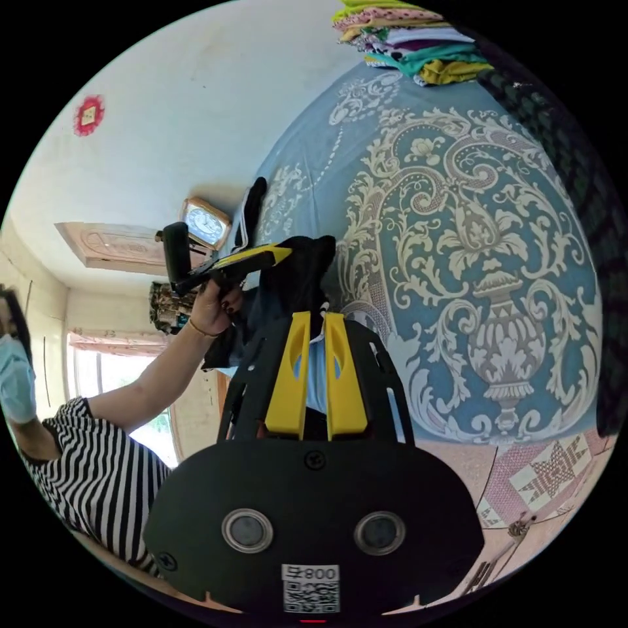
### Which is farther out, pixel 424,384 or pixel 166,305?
pixel 166,305

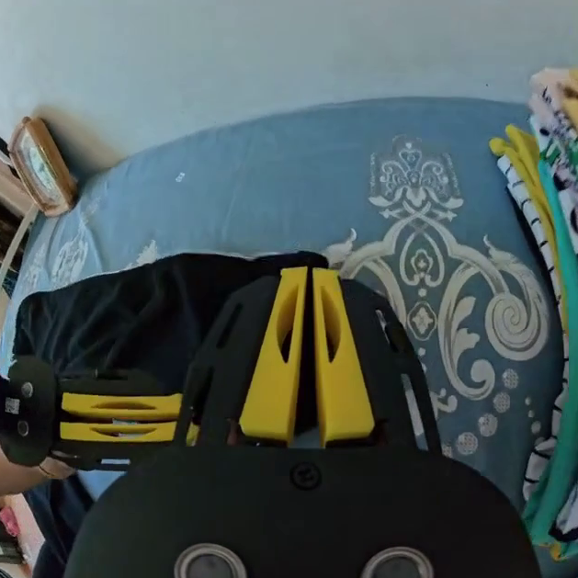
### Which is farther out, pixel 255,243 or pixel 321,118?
pixel 321,118

